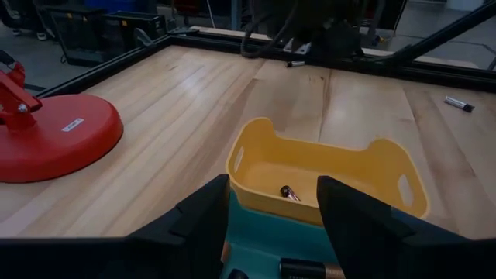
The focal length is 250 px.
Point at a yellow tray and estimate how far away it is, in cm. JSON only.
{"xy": [273, 161], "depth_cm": 28.4}
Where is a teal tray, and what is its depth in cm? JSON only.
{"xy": [269, 237], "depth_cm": 20.2}
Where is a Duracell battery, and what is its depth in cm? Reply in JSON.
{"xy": [295, 268], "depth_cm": 18.8}
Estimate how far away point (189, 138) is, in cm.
32.8
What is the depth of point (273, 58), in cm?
56.8
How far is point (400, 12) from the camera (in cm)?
328.9
